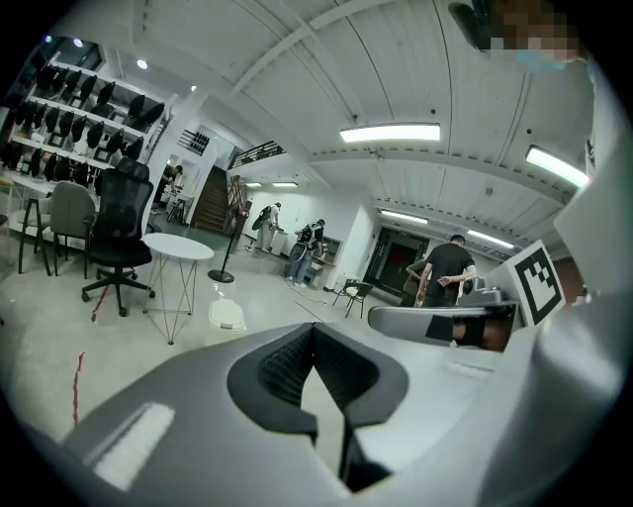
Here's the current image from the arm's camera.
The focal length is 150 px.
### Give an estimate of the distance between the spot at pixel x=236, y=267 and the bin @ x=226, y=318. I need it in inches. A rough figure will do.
84 in

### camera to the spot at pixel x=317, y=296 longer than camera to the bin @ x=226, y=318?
yes

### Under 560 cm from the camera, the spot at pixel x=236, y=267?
yes

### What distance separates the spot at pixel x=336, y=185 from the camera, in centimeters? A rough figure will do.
402 cm

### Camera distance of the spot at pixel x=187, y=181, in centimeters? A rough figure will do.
435 cm

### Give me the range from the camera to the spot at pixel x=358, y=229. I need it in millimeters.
3865 mm

